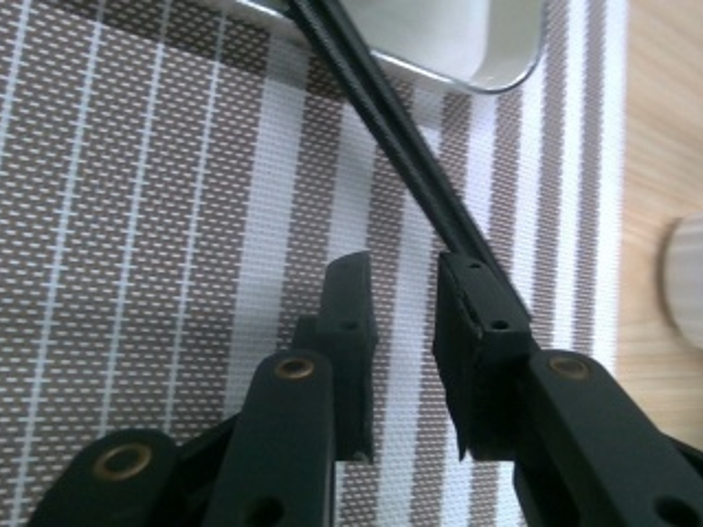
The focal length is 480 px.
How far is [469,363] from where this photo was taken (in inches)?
3.06

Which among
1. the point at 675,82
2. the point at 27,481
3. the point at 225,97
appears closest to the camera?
the point at 27,481

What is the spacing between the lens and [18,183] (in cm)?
9.6

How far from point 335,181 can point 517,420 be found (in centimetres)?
7.8

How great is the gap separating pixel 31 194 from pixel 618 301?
19.7cm

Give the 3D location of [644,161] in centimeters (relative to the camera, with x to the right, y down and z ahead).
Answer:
(12.6, -4.4, 20.2)

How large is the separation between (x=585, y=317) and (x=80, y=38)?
0.178m

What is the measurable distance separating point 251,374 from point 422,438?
0.187 ft

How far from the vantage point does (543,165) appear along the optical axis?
0.170 m

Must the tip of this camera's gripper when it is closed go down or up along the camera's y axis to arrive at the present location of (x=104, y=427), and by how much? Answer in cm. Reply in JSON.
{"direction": "down", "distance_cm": 2.7}

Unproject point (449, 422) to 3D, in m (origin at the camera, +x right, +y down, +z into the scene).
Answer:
(0.030, 0.049, 0.145)

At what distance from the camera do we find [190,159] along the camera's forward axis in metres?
0.112

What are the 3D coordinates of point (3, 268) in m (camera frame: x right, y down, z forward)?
(-0.069, 0.001, 0.094)

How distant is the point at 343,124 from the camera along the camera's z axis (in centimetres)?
13.2

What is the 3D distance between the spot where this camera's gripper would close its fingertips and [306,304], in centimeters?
2.6

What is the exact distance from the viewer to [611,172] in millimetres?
190

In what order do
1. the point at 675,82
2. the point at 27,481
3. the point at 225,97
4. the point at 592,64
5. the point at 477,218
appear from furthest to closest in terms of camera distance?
the point at 675,82 → the point at 592,64 → the point at 477,218 → the point at 225,97 → the point at 27,481

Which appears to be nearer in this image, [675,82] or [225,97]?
[225,97]

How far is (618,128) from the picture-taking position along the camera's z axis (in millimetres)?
193

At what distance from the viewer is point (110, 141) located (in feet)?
0.342

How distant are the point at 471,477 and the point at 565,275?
79 millimetres

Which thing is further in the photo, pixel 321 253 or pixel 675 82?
pixel 675 82

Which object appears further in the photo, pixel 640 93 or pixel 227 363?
pixel 640 93

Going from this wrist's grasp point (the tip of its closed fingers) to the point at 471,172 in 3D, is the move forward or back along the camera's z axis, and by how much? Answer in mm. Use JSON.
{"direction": "forward", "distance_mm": 40}

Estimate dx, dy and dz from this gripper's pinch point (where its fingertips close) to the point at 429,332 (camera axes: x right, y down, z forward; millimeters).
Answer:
(12, 13, 30)

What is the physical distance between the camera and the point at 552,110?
17.4cm

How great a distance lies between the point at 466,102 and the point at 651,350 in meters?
0.133
